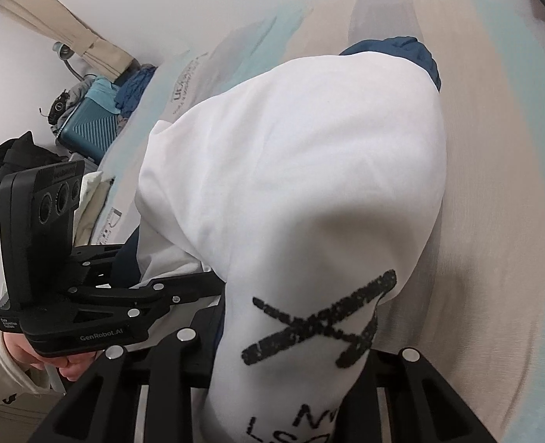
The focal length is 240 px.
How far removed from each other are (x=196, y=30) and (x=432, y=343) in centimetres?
100.6

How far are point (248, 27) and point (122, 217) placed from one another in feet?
2.114

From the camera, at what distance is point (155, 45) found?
716mm

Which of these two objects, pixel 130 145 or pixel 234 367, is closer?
pixel 234 367

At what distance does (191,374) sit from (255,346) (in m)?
0.025

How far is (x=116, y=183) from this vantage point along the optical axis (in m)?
0.566

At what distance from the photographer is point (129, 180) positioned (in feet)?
1.687

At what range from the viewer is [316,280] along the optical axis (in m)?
0.063

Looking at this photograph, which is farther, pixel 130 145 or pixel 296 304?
pixel 130 145

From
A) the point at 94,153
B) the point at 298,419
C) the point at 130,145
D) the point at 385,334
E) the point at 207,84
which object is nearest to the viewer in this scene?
the point at 298,419

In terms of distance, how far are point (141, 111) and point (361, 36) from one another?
76.7cm

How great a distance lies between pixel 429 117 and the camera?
85mm

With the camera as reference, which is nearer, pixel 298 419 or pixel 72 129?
pixel 298 419

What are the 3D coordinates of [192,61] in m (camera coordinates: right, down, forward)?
(-0.260, -0.538, 0.644)

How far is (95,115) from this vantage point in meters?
0.761

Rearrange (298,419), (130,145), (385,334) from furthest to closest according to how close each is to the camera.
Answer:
(130,145) → (385,334) → (298,419)

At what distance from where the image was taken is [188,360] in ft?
0.215

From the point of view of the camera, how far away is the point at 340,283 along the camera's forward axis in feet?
0.206

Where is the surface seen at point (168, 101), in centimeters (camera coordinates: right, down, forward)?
(-30.7, -36.6, 61.2)

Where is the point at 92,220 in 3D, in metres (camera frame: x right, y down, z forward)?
(-0.505, -0.010, 0.542)

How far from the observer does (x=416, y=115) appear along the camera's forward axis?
0.085m

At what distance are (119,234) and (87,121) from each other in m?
0.721

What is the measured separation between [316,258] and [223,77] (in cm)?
56.6
